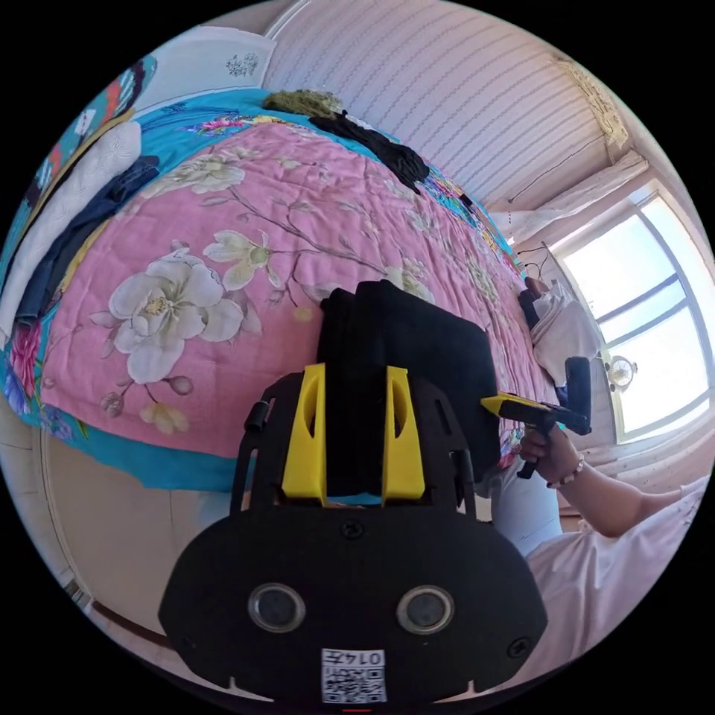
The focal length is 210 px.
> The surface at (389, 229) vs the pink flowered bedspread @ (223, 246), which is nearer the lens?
pink flowered bedspread @ (223, 246)
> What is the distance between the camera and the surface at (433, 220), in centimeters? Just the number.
65.1
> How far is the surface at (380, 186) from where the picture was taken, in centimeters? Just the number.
53.5
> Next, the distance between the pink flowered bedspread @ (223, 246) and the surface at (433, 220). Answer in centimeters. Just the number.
73.6
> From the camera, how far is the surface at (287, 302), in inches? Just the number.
9.7
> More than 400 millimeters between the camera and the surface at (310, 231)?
no
